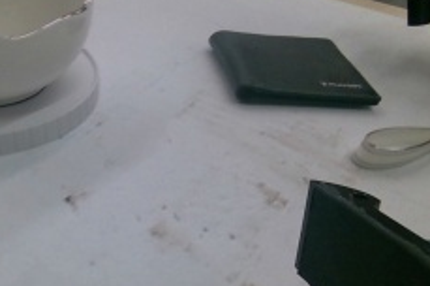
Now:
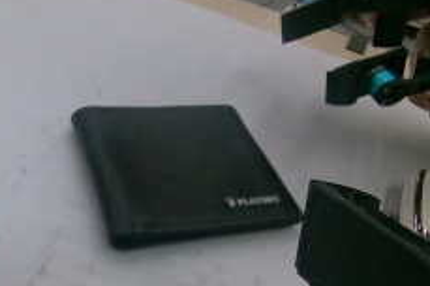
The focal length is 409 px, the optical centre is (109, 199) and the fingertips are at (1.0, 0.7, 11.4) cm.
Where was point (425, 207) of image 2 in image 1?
out of view
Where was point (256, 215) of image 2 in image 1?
[342, 92]
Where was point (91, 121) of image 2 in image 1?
[224, 37]
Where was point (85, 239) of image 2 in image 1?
[218, 96]
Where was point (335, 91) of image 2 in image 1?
[415, 14]
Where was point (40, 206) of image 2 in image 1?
[188, 79]
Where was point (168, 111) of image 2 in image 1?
[280, 37]
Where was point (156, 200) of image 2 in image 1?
[269, 75]
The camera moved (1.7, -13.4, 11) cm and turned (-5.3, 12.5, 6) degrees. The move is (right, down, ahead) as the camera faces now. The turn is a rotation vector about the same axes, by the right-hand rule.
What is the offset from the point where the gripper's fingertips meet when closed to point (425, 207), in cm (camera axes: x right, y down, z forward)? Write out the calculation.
In image 1: out of view, so can't triangulate
Depth by eye ≈ 22.9 cm
Right of the camera ≈ 17.9 cm
Down from the camera ≈ 0.5 cm
Offset = (right, down, depth) - fingertips = (17.9, 0.5, 22.9) - (1.0, 0.7, 11.4) = (16.9, -0.2, 11.5) cm
Would closing now pinch that exact spot? no
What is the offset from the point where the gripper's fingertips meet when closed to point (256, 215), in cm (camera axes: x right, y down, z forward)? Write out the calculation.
In image 1: (342, 92)
Lens distortion: small
Corrected for the turn = (342, 92) rotated by (5.3, -12.5, -6) degrees = (227, 44)
Parallax in y = 44 - 215 = -171 px
Pixels from centre = 44 - 199 = -155 px
Depth = (focal length · move down - pixels from centre · move ahead) / parallax = (409 · (-13.4) - (-155) · 11) / (-171) = (-5480.6 - (-1705)) / (-171) = -3775.6 / (-171) = 22.1 cm
Right of the camera = (x - centre x) · depth / focal length = (256 - 109) · 22.1 / 409 = 7.9 cm
Down from the camera = (y - centre y) · depth / focal length = (215 - 199) · 22.1 / 409 = 0.9 cm
Offset = (right, down, depth) - fingertips = (7.9, 0.9, 22.1) - (1.0, 0.7, 11.4) = (6.9, 0.2, 10.7) cm
Would closing now pinch that exact spot? no
